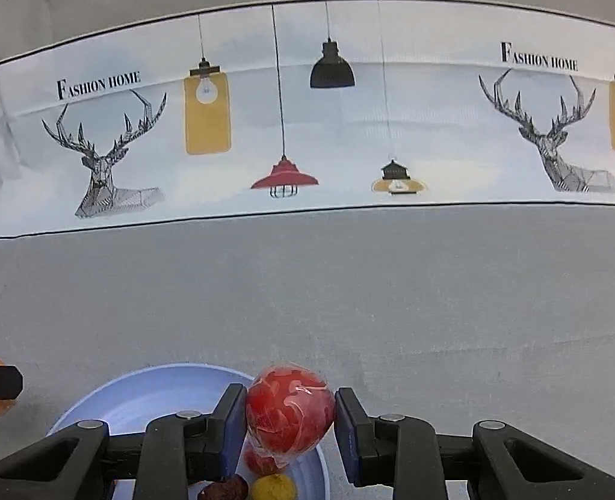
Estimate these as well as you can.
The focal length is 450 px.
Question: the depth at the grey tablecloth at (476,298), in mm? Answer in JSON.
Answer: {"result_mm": 375}

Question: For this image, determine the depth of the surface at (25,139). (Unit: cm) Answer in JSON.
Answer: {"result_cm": 57.7}

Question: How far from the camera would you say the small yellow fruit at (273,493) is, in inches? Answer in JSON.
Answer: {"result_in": 9.0}

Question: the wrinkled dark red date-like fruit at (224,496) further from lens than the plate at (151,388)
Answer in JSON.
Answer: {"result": false}

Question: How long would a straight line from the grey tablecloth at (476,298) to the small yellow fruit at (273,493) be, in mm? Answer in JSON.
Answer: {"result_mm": 243}

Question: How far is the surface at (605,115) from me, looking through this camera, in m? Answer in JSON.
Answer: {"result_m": 0.549}

